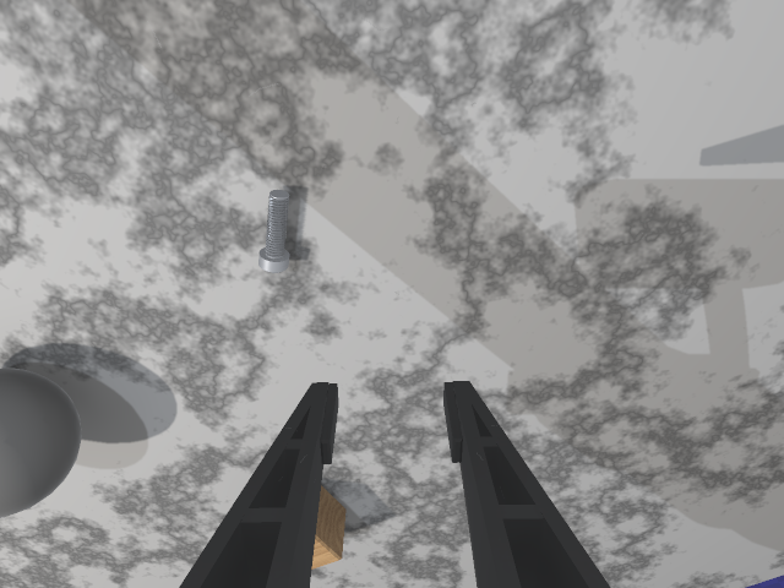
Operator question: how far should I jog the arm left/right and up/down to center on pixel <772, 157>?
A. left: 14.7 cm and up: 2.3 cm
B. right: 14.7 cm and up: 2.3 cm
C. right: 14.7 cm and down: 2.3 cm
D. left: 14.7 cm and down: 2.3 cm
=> B
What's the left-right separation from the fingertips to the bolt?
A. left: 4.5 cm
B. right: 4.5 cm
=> A
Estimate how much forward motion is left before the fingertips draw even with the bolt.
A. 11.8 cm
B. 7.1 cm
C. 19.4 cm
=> A
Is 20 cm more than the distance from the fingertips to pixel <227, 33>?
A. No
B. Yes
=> B
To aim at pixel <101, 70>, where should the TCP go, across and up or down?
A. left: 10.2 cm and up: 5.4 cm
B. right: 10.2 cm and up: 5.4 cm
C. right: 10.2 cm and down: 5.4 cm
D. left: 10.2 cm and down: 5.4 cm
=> A
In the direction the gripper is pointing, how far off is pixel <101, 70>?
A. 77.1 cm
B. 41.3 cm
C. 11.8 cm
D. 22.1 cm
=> C
